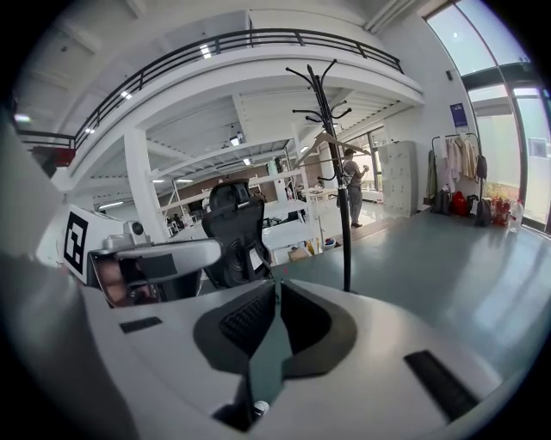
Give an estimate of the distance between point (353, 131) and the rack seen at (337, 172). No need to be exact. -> Roughly 16 ft.
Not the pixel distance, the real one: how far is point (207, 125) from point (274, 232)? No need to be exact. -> roughly 9 ft
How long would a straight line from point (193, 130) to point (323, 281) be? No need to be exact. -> I get 12 ft.
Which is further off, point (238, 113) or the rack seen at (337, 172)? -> Point (238, 113), by depth.
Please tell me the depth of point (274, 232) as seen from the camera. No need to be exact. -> Point (274, 232) sits about 7 ft away.
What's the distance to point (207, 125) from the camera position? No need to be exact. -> Roughly 7 ft from the viewpoint.
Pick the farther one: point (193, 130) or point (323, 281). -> That would be point (193, 130).
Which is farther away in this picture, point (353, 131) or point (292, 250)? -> That would be point (353, 131).
